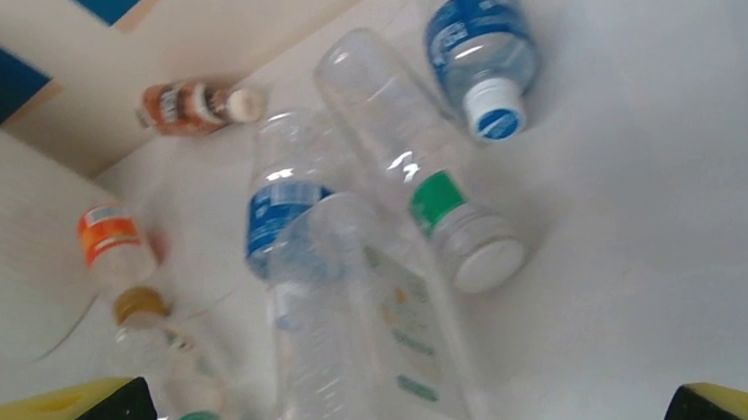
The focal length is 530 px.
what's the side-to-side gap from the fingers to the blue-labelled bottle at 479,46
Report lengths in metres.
right 0.040
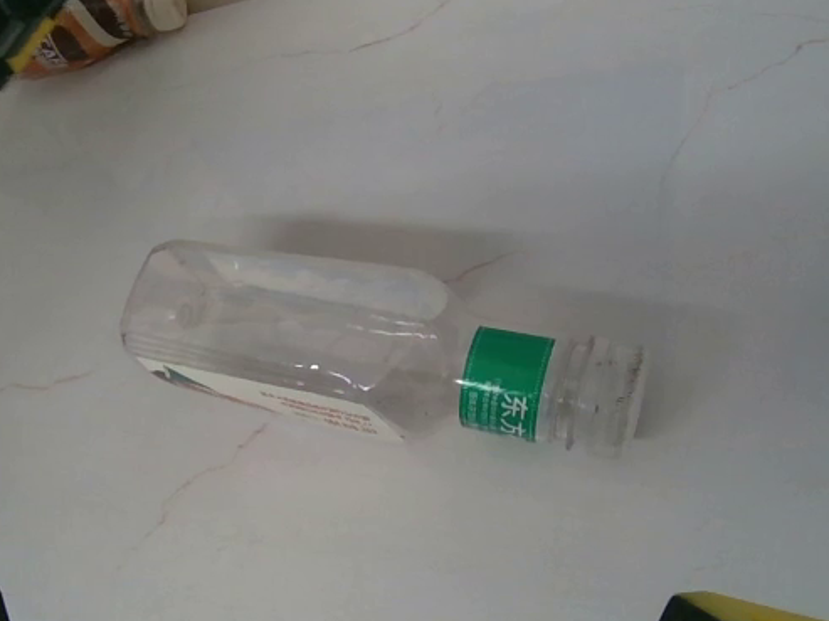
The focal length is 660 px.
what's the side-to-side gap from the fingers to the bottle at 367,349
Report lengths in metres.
right 0.014
